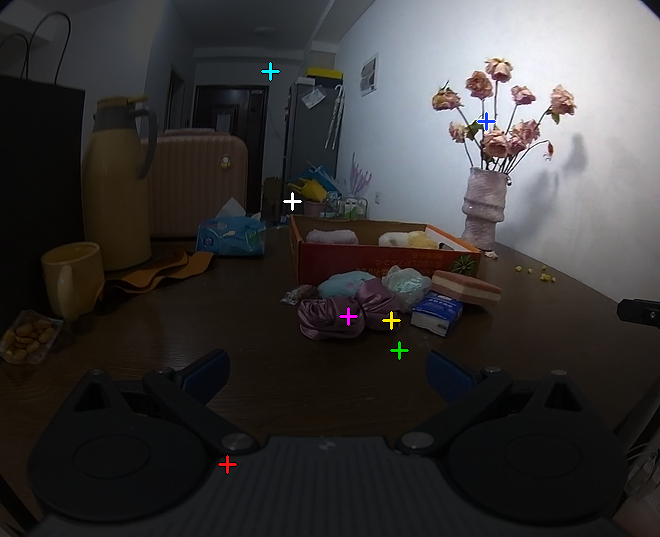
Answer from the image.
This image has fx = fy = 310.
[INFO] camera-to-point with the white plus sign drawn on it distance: 128.2 inches
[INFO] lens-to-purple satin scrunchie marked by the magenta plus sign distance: 12.9 inches
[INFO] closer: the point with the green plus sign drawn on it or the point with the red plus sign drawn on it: The point with the red plus sign drawn on it
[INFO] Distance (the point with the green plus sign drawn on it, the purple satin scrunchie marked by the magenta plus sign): 2.8 inches
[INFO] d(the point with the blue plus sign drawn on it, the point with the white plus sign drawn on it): 97.4 inches
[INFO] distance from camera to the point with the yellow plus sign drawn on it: 14.0 inches
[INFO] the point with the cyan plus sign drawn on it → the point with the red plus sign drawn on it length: 206.6 inches
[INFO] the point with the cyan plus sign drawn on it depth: 159.5 inches
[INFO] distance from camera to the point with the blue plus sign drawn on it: 40.0 inches
